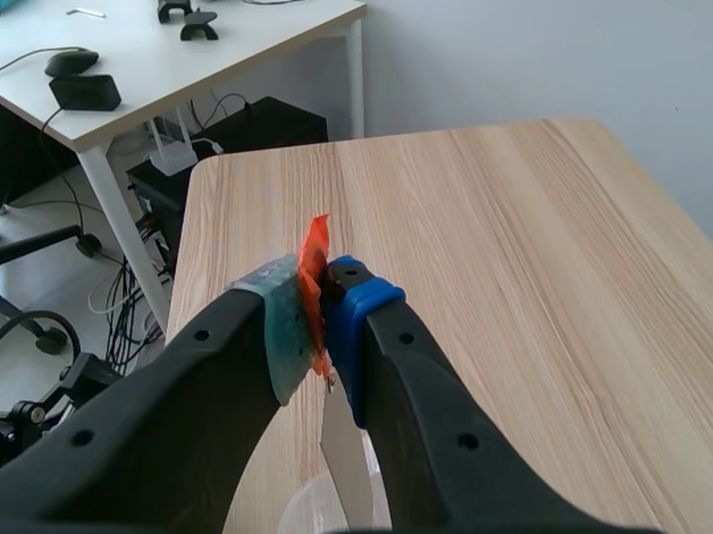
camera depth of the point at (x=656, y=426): 42.4 centimetres.
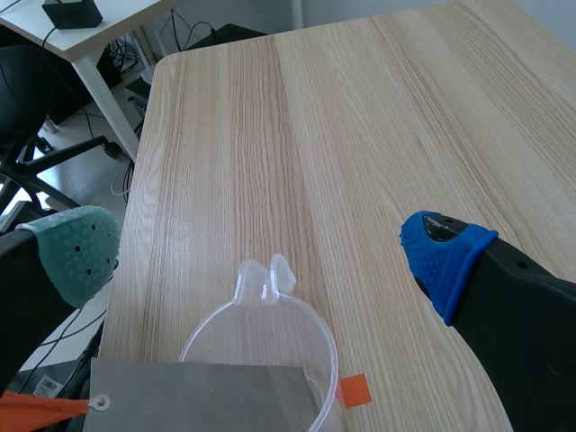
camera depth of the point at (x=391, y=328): 28.6 centimetres.
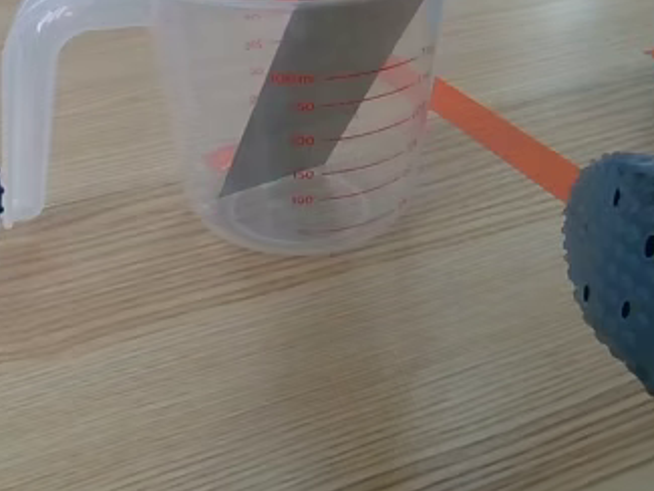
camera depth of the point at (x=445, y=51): 39.9 centimetres.
